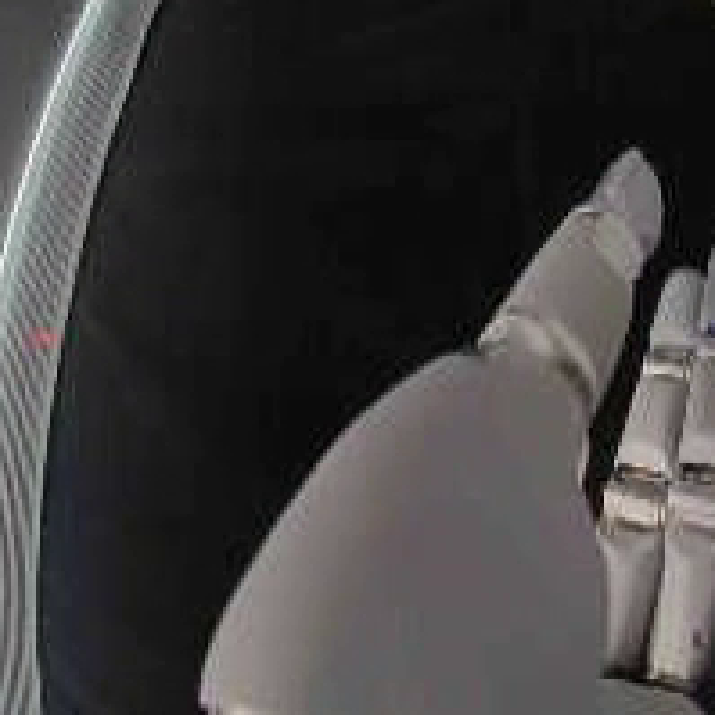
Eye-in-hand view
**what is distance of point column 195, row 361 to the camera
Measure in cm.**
111.3

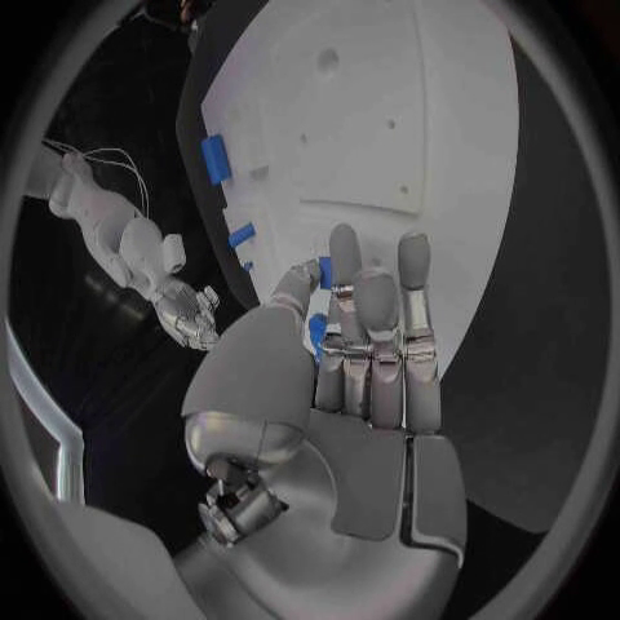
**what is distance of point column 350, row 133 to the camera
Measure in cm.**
8.7

